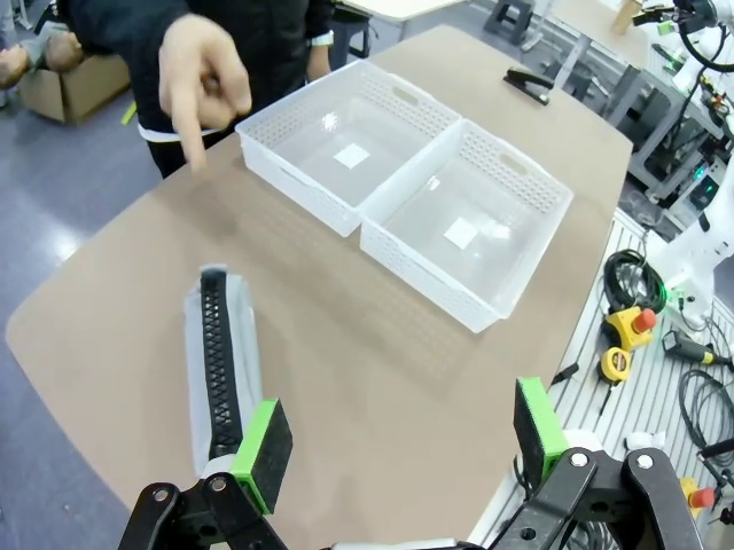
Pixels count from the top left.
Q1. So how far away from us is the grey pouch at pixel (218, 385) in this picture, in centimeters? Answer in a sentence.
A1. It's roughly 34.0 cm from the lens.

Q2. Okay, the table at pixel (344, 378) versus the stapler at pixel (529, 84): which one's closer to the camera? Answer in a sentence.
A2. That's the table.

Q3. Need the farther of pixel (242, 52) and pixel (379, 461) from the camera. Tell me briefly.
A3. Farther: pixel (242, 52)

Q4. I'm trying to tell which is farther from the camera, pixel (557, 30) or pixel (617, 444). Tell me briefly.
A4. Pixel (557, 30), by depth.

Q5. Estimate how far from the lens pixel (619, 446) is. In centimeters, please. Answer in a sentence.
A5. It's roughly 61.4 cm from the lens.

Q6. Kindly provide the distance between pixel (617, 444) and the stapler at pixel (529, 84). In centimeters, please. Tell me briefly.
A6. Looks like 81.1 cm.

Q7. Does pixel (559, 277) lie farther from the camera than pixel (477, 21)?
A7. no

